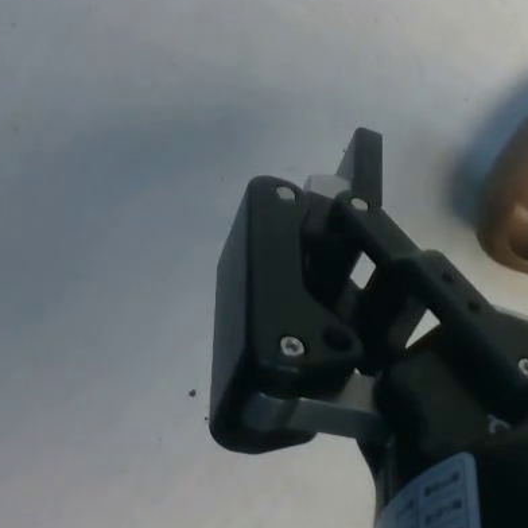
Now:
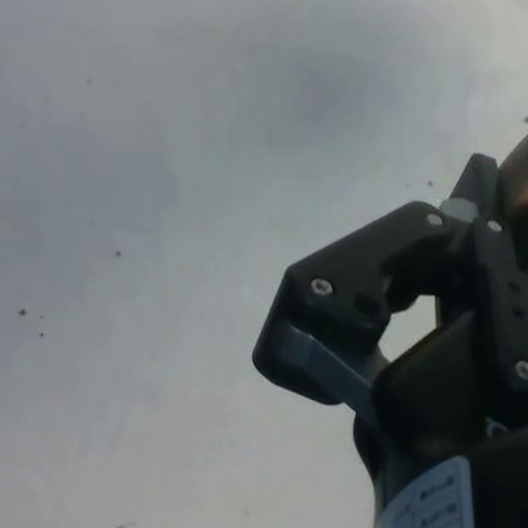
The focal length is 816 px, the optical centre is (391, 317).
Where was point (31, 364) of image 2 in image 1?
[185, 447]
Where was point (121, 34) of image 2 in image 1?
[402, 106]
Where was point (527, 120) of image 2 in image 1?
out of view
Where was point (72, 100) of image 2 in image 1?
[320, 173]
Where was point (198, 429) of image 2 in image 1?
out of view
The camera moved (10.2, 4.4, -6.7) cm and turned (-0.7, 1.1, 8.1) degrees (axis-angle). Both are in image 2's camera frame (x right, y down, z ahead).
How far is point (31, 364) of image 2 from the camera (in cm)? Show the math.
Same point in image 1: (185, 447)
Lens distortion: small
Without the rotation = (185, 447) rotated by (0.7, -1.1, -8.1) degrees = (189, 466)
Disparity in x = 189 − 31 = 158 px
Pixels from centre = 189 − 391 = -202 px
Depth = (focal length × move right − pixels from centre × move ahead) ÷ disparity = (816 × 10.2 − (-202) × (-6.7)) ÷ 158 = (8323.2 − 1353.4) ÷ 158 = 6969.8 ÷ 158 = 44.1 cm
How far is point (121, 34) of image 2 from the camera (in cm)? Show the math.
Same point in image 1: (402, 106)
Lens distortion: small
Without the rotation = (402, 106) rotated by (0.7, -1.1, -8.1) degrees = (356, 97)
Disparity in x = 356 − 121 = 235 px
Pixels from centre = 356 − 391 = -35 px
Depth = (focal length × move right − pixels from centre × move ahead) ÷ disparity = (816 × 10.2 − (-35) × (-6.7)) ÷ 235 = (8323.2 − 234.5) ÷ 235 = 8088.7 ÷ 235 = 34.4 cm
